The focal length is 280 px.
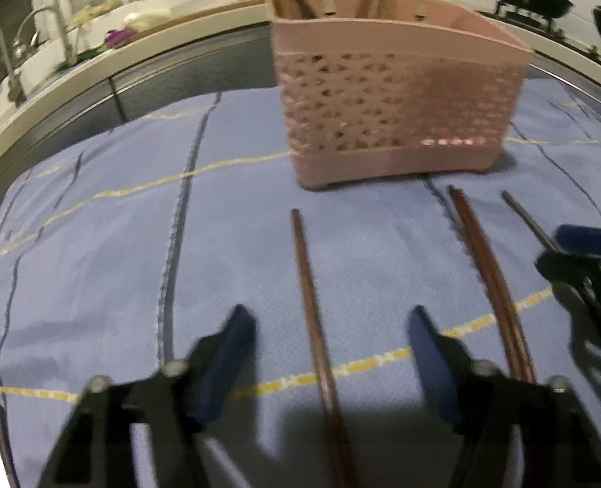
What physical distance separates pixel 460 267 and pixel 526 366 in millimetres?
64

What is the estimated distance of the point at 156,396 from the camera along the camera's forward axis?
0.06 metres

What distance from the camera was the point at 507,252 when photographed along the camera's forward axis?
0.438ft

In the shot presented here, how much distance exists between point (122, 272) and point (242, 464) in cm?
12.2

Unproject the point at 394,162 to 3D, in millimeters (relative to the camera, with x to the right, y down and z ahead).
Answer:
(58, -51, 165)

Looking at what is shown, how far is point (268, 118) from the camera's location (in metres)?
0.25

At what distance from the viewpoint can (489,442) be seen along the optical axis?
0.04 m

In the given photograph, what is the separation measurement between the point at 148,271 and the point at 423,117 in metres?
0.18

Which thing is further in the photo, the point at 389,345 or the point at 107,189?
the point at 107,189

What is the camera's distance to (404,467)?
79 mm

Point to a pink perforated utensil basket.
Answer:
(397, 97)

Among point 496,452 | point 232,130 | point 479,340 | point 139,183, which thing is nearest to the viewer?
point 496,452

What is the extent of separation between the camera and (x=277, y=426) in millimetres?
94

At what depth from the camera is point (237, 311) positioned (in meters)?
0.11

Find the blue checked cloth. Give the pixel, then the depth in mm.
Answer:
(93,240), 163 mm

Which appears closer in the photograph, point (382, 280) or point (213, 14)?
point (382, 280)

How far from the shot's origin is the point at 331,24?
9.7 cm

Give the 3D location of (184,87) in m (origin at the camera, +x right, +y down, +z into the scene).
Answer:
(-0.233, -0.303, 0.463)
